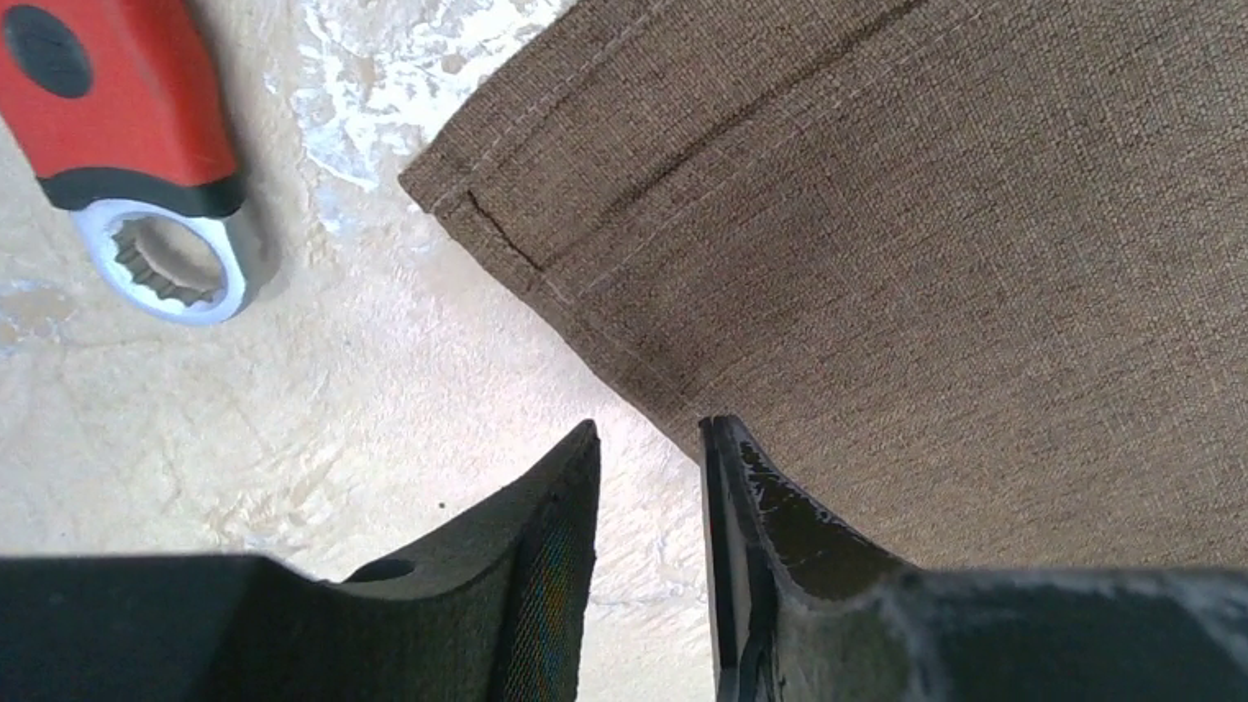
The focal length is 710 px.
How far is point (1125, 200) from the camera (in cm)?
13.8
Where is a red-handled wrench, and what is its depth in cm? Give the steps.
Location: (105, 82)
Opposite edges: (19, 141), (218, 88)
Size in the image = sqrt((218 - 19)^2 + (141 - 88)^2) = 206 px
Real size ≈ 3.3 cm
Distance = focal length * real size / size in the image = 710 * 3.3 / 206 = 11.4 cm
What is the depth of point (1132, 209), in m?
0.139
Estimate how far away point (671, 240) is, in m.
0.146
